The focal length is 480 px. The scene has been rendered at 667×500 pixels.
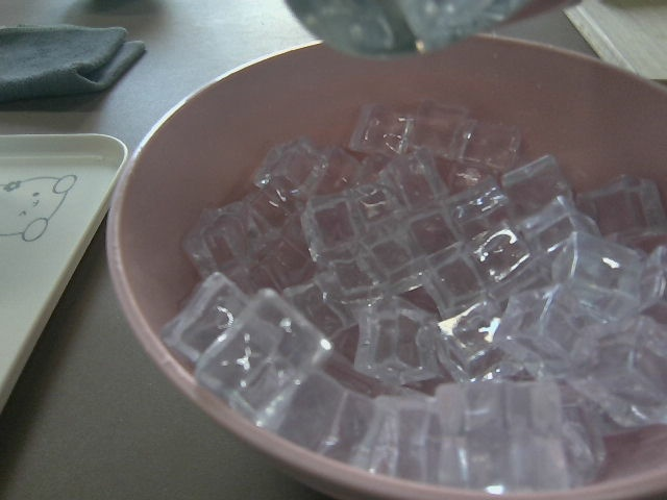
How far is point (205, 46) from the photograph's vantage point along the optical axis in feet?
1.466

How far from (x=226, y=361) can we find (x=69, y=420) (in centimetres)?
12.9

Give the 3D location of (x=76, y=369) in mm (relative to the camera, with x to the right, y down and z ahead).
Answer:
(-115, 52, 216)

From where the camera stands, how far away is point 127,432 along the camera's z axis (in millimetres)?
195

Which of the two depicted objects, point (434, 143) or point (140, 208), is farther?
point (434, 143)

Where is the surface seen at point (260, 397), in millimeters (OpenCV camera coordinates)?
(-17, 33, 110)

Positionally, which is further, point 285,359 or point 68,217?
point 68,217

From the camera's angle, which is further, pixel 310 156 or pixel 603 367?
pixel 310 156

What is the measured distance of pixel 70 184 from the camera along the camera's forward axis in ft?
1.002

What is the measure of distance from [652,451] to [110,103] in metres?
0.400

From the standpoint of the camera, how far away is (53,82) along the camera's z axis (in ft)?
1.233

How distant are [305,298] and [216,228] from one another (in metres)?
0.045

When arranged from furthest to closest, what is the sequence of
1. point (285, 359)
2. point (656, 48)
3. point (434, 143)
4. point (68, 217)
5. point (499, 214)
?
point (656, 48), point (68, 217), point (434, 143), point (499, 214), point (285, 359)

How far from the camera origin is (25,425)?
19.8 cm

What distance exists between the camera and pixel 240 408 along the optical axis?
106mm

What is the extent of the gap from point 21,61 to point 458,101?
1.267 feet

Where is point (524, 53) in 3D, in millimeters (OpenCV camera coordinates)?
(82, -86, 208)

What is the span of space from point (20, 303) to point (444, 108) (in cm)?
23.0

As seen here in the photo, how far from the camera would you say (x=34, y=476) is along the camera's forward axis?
18.4 centimetres

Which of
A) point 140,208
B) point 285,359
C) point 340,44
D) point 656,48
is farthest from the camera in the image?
point 656,48

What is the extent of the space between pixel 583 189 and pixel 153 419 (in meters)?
0.206

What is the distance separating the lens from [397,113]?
234 mm

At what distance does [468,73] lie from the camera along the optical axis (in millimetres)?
222
